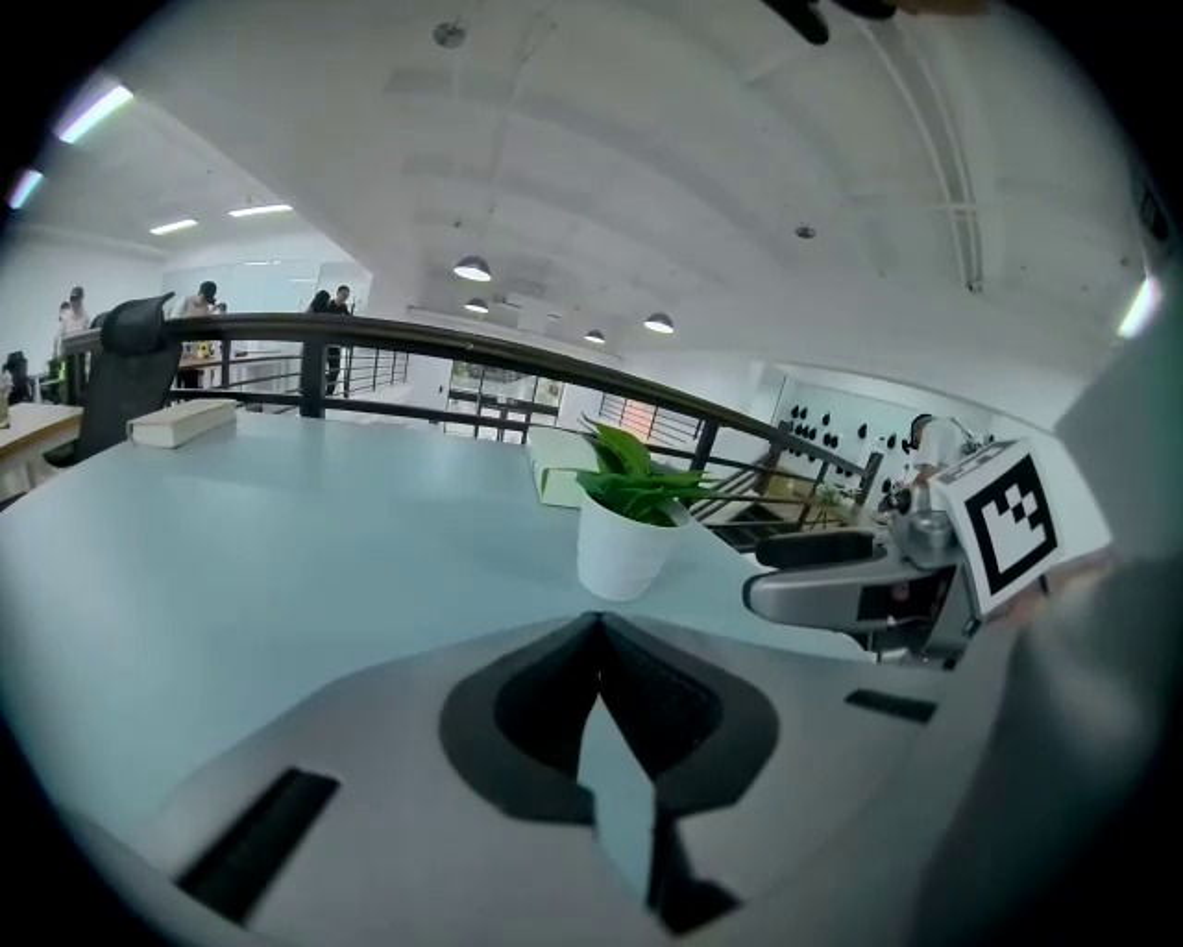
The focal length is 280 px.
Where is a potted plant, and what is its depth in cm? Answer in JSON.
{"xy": [614, 550], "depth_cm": 22.9}
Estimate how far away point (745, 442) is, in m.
3.608
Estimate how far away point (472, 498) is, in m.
0.390
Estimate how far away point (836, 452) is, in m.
4.050
